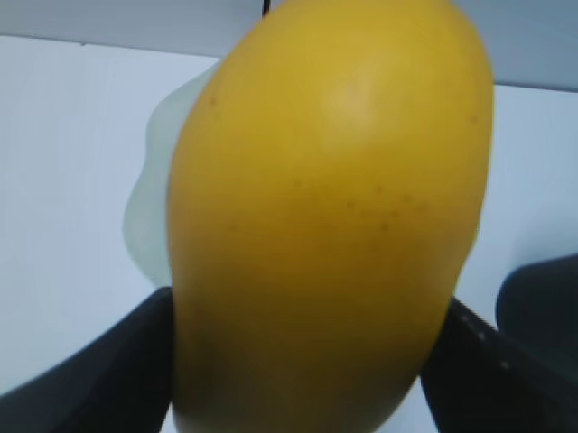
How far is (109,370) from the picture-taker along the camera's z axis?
78 mm

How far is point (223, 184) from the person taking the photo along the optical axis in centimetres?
7.5

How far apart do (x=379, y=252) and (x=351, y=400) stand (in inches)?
1.40

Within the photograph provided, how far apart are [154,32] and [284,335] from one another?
0.303 m

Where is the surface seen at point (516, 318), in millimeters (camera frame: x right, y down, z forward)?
(148, 77, 292)

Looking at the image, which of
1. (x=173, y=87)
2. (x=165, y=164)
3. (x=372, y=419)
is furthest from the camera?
(x=173, y=87)

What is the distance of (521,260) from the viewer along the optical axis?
13.04 inches

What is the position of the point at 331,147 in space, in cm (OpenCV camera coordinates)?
(0.7, -0.8, 6.9)

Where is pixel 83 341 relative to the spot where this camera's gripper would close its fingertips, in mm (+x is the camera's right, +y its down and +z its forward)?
(-132, 54, 163)

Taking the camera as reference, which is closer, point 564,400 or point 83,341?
point 564,400

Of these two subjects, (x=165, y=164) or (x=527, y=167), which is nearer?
(x=165, y=164)

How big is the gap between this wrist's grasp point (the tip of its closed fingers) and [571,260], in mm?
218

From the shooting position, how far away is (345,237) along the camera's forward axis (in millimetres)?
72

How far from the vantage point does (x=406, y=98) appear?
69 mm

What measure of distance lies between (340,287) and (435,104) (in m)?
0.034

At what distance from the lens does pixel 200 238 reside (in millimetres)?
80

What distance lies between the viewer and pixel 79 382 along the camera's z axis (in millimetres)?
74

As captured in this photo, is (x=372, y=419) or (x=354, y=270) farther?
(x=372, y=419)

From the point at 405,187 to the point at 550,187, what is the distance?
0.336 metres

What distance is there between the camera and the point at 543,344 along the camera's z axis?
27.7 centimetres

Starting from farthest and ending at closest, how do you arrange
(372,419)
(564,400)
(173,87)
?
(173,87) > (372,419) > (564,400)

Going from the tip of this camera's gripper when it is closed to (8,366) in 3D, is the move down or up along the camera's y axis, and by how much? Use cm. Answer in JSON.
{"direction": "down", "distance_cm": 6.7}

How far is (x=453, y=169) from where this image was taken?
74 mm

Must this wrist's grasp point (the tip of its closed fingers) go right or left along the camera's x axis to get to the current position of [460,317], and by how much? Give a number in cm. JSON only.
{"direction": "right", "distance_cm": 3.5}

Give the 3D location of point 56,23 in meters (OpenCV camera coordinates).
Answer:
(-0.167, -0.127, 0.321)

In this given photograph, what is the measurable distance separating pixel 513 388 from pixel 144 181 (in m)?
0.231

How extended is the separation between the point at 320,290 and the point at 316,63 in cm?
3.7
